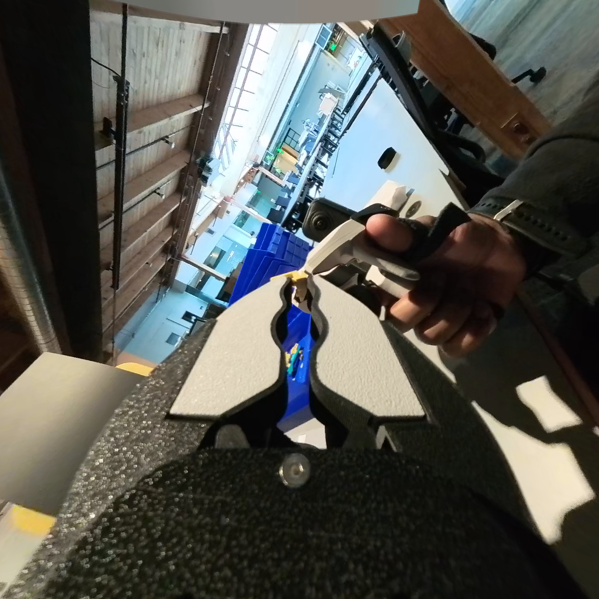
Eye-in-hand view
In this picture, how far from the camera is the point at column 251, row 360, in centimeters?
7.8 cm
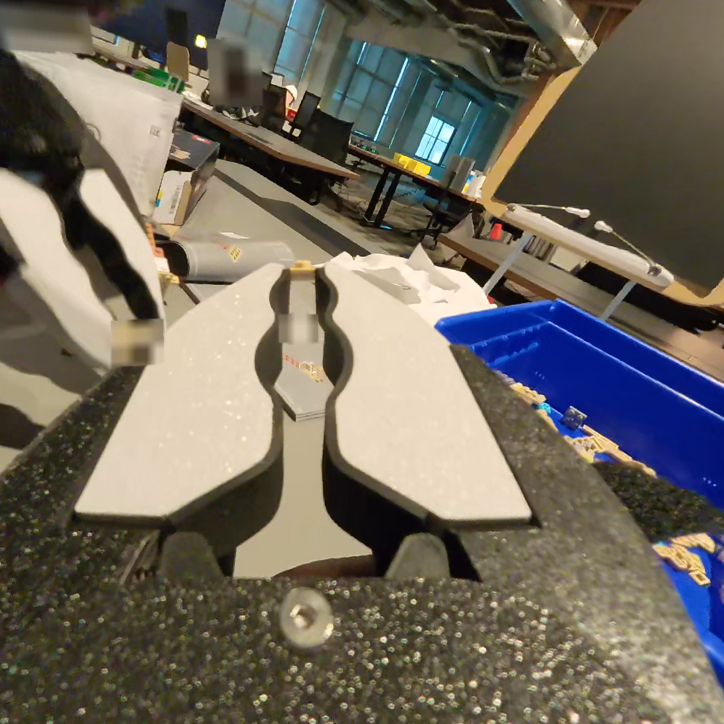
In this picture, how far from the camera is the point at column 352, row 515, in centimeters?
7.7 cm
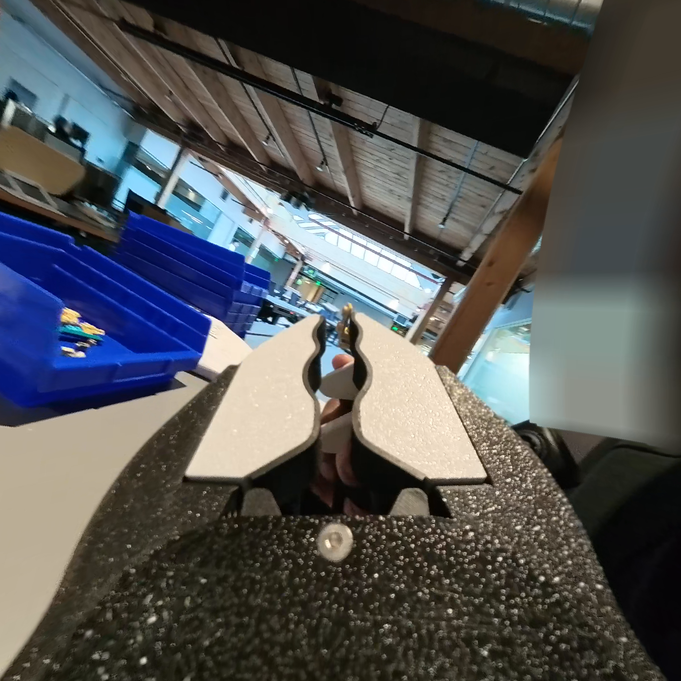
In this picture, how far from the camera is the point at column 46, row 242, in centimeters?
43.8 cm
